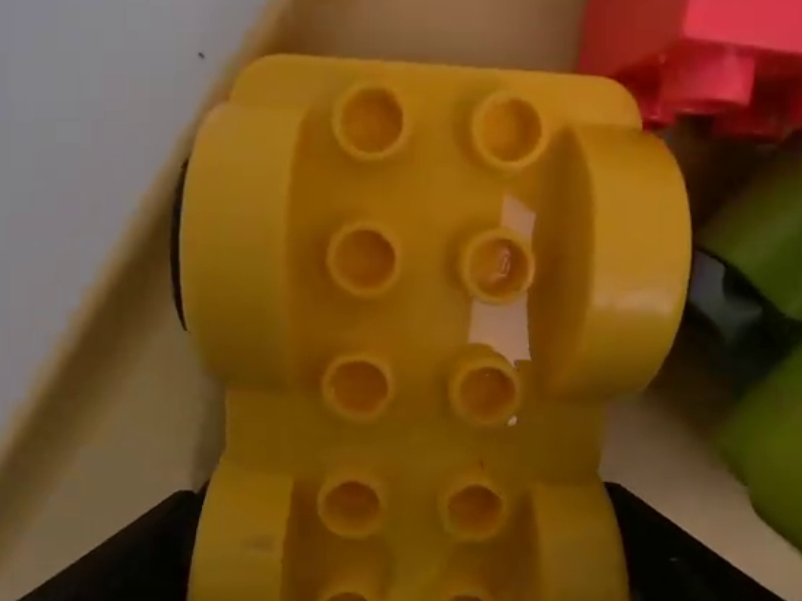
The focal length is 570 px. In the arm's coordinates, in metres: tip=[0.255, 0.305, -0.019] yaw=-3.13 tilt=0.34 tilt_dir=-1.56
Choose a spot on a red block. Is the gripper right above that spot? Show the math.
Red block: pixel (728, 39)
Where the gripper would land: (397, 518)
Error right in the image ≈ 0.035 m
Error up in the image ≈ 0.067 m
Image right, in the arm's axes = (cos(yaw), sin(yaw)) = (cos(-3.13), sin(-3.13)) = (-1.000, -0.012)
Image up, in the arm's axes = (-sin(yaw), cos(yaw)) = (0.012, -1.000)
Move = error right × image right + error up × image up = 0.035 × (-1.000, -0.012) + 0.067 × (0.012, -1.000) = (-0.034, -0.067) m
Target = tip + move = (0.255, 0.305) + (-0.034, -0.067) = (0.221, 0.238) m
Length of the move = √((-0.034)² + (-0.067)²) = 0.075 m
Lined up (within 0.02 m)? 0.075 ≥ 0.02, so no
